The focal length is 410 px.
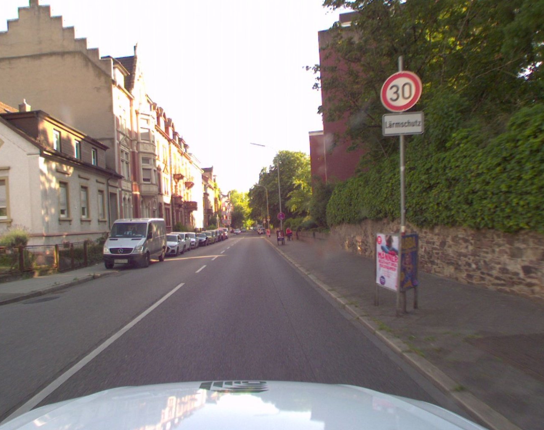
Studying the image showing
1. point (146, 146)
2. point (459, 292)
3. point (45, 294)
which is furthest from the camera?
point (146, 146)

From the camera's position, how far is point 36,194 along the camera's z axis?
19111 millimetres

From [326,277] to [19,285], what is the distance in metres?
9.56

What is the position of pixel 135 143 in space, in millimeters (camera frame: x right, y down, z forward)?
(-12344, -6303, 35511)

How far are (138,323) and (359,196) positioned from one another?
38.9 ft

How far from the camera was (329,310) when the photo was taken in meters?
7.64

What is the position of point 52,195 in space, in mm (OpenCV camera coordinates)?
(-11640, -1001, 20431)

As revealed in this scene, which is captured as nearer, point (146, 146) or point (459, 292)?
point (459, 292)

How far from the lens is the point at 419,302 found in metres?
7.46

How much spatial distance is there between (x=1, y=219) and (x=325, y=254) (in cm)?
1632

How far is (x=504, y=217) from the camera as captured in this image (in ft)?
24.1

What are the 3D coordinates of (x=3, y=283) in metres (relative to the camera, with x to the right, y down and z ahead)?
(-8.75, 2.19, 12.32)

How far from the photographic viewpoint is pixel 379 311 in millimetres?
7068

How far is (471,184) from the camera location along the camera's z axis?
26.6 feet

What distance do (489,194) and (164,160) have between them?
45.2 m

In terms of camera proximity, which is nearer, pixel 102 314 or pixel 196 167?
pixel 102 314

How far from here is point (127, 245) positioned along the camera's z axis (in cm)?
1764

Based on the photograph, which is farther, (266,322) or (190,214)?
(190,214)

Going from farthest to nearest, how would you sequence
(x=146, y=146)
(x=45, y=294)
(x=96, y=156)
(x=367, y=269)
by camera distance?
(x=146, y=146), (x=96, y=156), (x=367, y=269), (x=45, y=294)

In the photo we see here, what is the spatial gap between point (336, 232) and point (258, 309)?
15.9m

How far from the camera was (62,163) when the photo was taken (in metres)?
21.7

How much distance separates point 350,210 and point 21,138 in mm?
15760

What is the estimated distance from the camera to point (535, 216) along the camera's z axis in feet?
21.7
